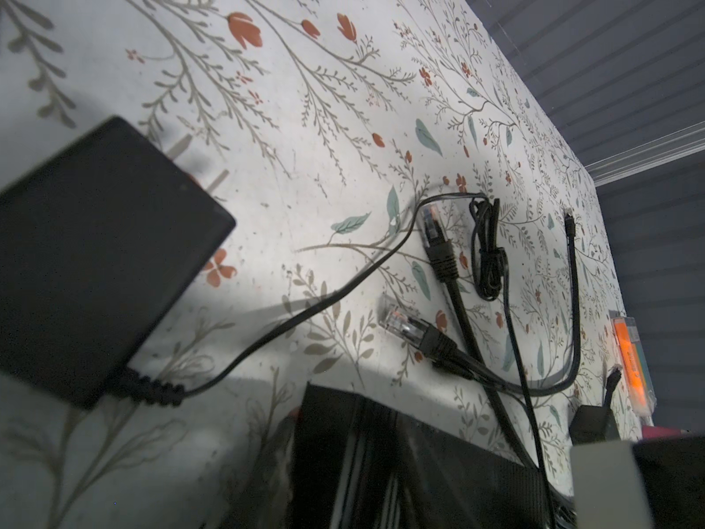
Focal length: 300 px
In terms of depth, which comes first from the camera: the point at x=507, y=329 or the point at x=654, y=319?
point at x=507, y=329
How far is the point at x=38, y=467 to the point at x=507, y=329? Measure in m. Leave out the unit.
0.253
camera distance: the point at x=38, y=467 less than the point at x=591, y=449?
Yes
